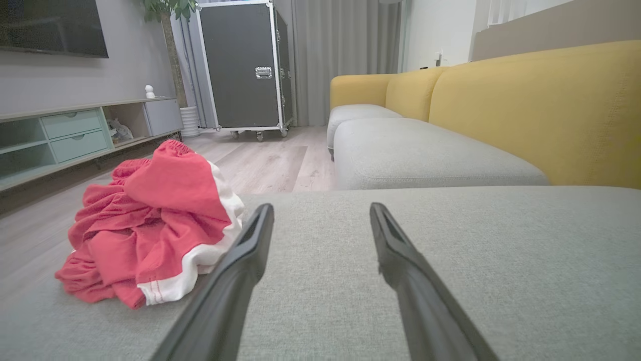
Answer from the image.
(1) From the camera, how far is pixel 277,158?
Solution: Roughly 2.07 metres.
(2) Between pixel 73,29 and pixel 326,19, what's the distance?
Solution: My estimate is 2.63 metres.
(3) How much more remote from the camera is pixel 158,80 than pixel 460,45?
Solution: 1.04 metres.
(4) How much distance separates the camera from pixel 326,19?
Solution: About 3.16 metres from the camera.
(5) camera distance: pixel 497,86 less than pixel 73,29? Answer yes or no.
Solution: yes
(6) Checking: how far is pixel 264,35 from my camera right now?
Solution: Pixel 264,35 sits about 2.26 metres away.
